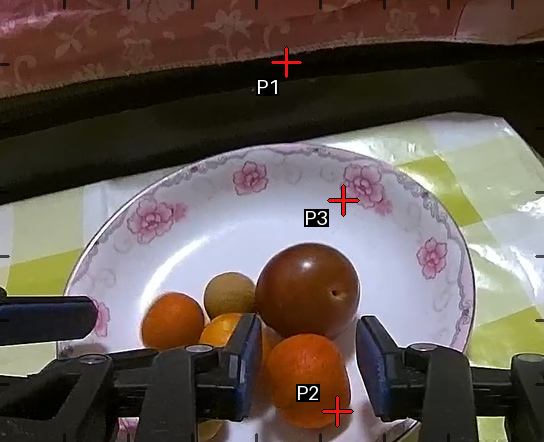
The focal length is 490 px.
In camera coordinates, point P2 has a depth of 166 mm.
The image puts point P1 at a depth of 293 mm.
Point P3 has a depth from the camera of 253 mm.
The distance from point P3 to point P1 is 100 mm.
